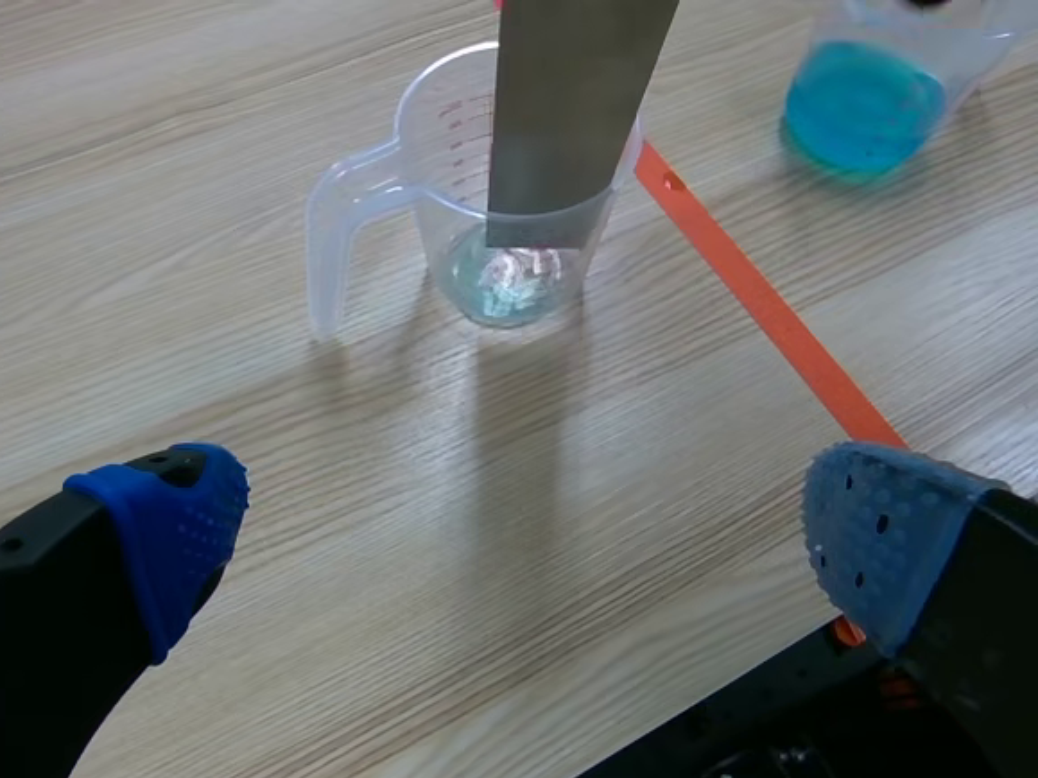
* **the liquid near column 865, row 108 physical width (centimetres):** 7.1
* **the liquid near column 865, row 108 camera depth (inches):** 13.4
